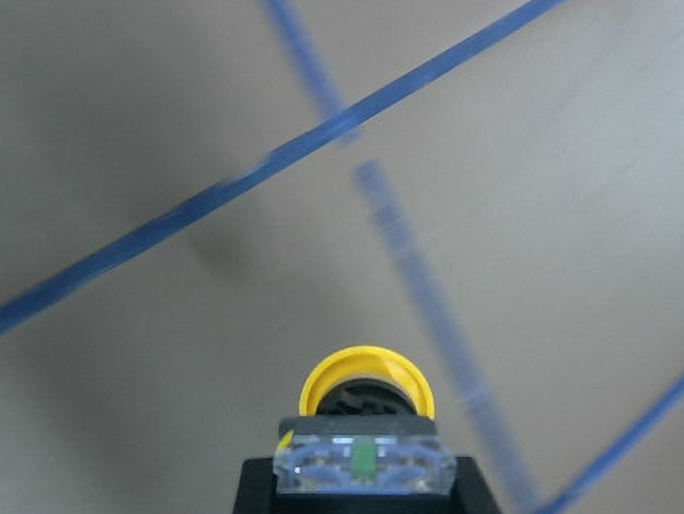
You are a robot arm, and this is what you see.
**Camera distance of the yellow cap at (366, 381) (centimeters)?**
about 18.6cm

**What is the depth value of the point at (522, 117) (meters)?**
about 0.378m

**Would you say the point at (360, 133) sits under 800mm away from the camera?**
yep

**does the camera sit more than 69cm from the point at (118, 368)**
nope

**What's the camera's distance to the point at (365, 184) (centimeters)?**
about 33.6cm

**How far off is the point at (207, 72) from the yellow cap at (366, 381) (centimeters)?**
about 18.1cm

